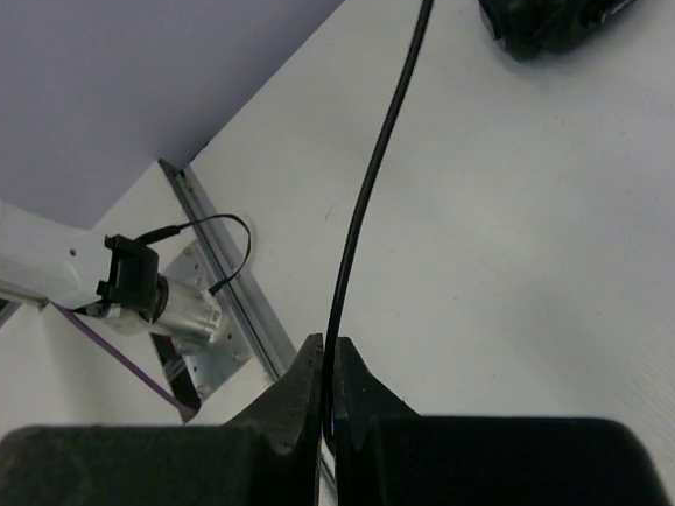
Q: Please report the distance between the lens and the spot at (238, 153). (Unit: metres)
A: about 0.647 m
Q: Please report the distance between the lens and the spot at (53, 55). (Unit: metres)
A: about 0.558 m
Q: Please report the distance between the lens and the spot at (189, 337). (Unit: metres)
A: about 0.528 m
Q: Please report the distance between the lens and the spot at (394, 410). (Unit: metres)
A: about 0.086 m
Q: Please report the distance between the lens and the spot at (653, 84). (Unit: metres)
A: about 0.405 m
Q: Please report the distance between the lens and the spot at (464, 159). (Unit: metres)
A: about 0.471 m
